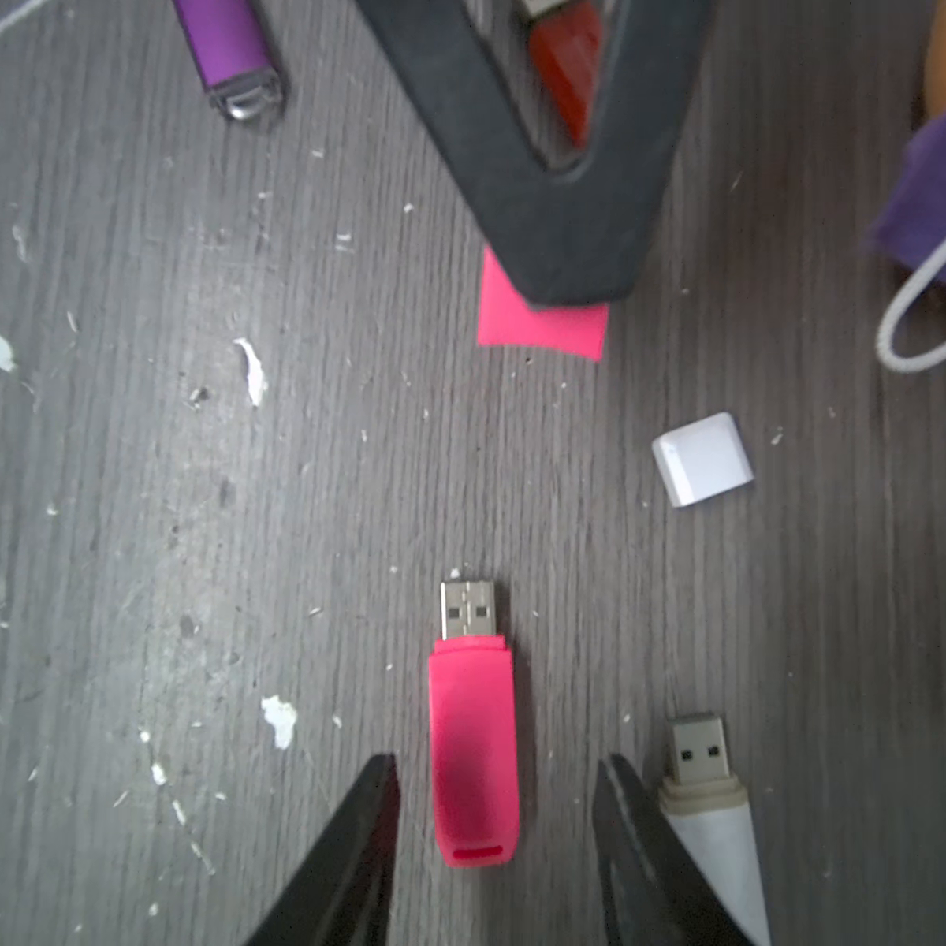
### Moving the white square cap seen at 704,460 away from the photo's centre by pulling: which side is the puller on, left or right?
Right

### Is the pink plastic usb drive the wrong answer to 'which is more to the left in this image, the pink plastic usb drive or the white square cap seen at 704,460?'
No

